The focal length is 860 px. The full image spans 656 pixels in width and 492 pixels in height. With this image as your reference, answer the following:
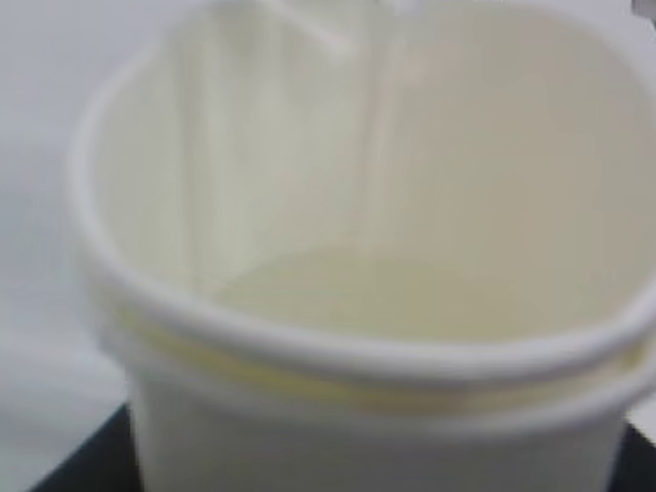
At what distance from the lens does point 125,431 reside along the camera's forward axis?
0.095 m

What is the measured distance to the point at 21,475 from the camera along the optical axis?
0.191 m

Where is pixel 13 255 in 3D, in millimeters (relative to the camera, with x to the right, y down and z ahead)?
(-88, 3, 246)

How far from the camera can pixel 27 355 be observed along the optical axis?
218 mm

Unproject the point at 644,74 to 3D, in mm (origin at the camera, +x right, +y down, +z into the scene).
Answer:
(124, -67, 335)

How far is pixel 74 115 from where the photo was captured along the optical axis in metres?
0.306

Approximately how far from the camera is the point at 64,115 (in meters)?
0.306

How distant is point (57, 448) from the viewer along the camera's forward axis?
0.198m

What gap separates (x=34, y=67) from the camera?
0.329 m

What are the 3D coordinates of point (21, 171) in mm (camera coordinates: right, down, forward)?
(-97, -24, 277)

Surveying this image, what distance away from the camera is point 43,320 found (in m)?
0.228

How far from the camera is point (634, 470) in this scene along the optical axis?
87 mm
